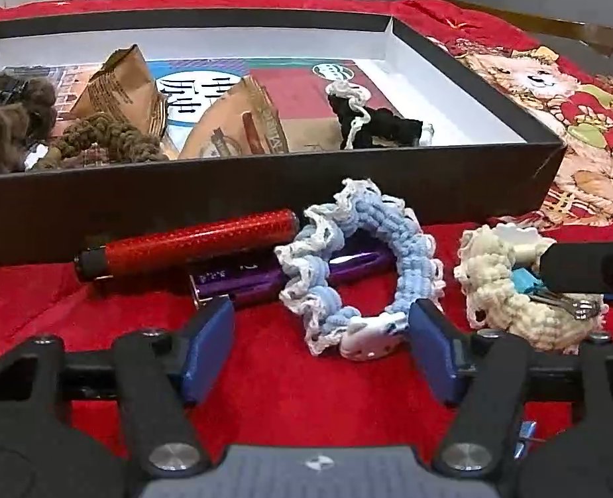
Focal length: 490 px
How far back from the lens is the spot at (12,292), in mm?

~165 millimetres

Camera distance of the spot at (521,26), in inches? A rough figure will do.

~31 inches

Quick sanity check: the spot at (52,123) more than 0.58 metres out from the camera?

no

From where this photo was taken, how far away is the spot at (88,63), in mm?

~310 millimetres

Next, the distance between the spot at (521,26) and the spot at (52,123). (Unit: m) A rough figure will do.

~0.83 metres

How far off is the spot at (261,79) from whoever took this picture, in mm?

~319 millimetres

